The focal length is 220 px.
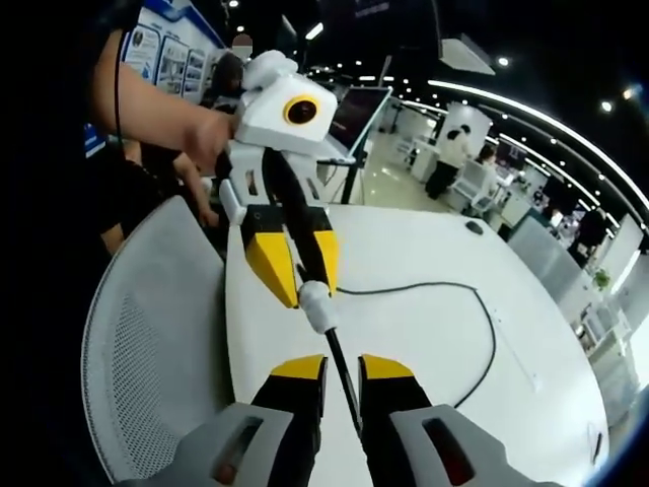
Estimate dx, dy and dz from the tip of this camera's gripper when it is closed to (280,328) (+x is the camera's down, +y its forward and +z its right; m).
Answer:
(0.056, 0.185, -0.087)

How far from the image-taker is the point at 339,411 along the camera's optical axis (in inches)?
9.04

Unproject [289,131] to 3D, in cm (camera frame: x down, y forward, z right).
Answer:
(-9.2, 14.2, -3.4)

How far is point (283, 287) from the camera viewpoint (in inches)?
4.85

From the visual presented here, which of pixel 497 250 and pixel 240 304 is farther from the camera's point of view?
pixel 497 250

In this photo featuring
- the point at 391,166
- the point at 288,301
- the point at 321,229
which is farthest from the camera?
the point at 391,166

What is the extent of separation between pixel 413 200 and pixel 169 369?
3.327m

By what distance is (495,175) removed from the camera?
2.176 meters

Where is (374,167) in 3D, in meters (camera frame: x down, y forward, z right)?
(-1.608, 3.832, 0.773)

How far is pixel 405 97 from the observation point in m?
4.594

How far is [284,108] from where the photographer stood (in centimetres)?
12.3

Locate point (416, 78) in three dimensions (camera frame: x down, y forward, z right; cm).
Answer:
(-435.5, 377.5, 205.8)

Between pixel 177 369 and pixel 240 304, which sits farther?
pixel 240 304

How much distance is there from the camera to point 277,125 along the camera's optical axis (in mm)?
133

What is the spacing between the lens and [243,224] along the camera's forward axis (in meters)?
0.132

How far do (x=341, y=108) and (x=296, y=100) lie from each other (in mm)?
707

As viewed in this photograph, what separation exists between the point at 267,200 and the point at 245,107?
7.3 cm

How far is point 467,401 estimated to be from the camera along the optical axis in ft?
0.832

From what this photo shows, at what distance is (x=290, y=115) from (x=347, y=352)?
311 millimetres

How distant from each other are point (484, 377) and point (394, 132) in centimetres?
588.8

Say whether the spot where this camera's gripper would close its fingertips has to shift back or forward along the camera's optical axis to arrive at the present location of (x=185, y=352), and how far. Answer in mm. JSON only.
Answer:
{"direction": "forward", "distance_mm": 81}

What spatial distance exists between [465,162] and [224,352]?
3.265 metres

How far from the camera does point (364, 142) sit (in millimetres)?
671

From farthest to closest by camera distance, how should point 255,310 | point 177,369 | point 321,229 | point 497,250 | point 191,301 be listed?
1. point 497,250
2. point 255,310
3. point 191,301
4. point 177,369
5. point 321,229

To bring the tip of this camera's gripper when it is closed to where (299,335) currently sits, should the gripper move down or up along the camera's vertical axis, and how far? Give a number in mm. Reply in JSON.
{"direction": "down", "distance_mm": 66}

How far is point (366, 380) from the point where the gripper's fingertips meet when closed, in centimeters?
5.0
